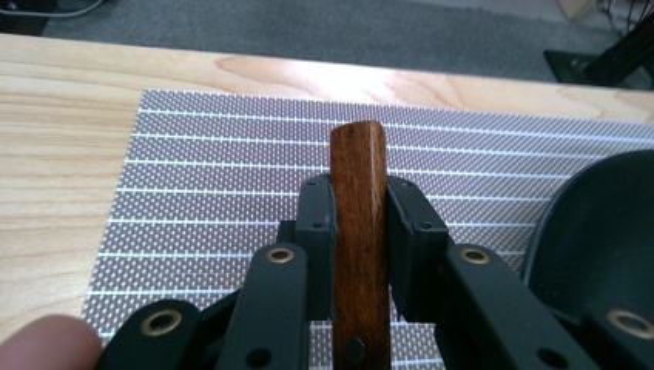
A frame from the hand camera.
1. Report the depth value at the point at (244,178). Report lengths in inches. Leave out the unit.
5.5
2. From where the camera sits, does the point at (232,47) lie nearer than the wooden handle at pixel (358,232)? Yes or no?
no
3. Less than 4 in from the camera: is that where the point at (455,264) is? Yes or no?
yes
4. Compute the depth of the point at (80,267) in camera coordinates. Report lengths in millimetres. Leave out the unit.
115
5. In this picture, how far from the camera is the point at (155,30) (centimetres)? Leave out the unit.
106.7
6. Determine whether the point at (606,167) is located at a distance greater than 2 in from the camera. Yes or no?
yes
